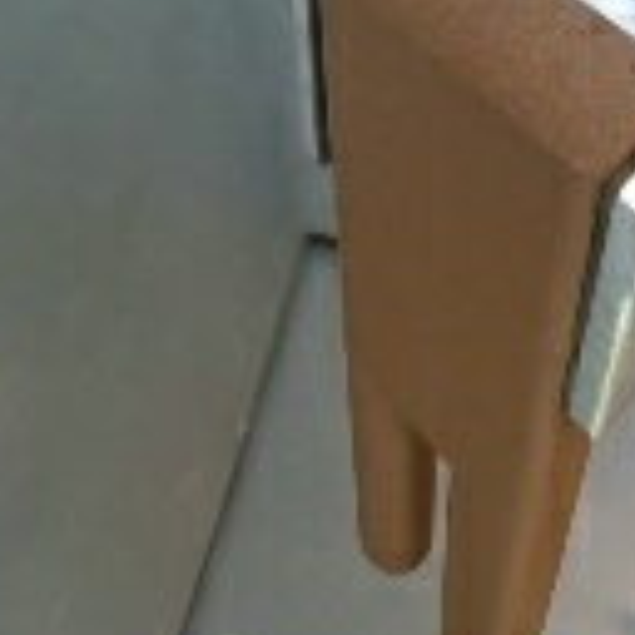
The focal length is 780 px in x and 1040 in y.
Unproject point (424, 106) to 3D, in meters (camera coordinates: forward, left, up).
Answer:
(0.128, -0.018, 0.026)

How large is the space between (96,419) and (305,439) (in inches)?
4.09

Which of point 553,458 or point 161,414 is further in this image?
point 161,414

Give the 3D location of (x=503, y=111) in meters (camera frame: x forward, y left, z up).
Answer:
(0.114, -0.027, 0.023)

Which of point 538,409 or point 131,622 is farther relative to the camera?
point 131,622

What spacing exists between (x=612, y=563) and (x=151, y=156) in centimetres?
26.3

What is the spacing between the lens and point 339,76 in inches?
5.66

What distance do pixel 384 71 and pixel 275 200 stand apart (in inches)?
12.36

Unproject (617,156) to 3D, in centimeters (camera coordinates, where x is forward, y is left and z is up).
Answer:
(10.4, -4.1, 1.7)

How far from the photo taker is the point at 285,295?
17.02 inches

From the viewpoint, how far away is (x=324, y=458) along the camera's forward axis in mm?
389

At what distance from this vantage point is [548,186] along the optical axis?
111 mm

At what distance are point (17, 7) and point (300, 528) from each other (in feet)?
0.70

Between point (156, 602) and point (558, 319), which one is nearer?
point (558, 319)

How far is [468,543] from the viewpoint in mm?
178

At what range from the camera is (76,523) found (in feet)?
1.05

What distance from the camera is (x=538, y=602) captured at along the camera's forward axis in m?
0.19

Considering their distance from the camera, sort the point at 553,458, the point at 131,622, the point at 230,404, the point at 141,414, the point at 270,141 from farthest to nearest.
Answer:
the point at 270,141
the point at 230,404
the point at 141,414
the point at 131,622
the point at 553,458

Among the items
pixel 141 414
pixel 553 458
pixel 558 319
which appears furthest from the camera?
pixel 141 414

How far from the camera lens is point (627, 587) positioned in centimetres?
33.8

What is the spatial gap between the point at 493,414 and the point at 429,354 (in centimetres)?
1.7

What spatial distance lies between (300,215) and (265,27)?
0.284ft

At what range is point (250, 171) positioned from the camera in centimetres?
43.5
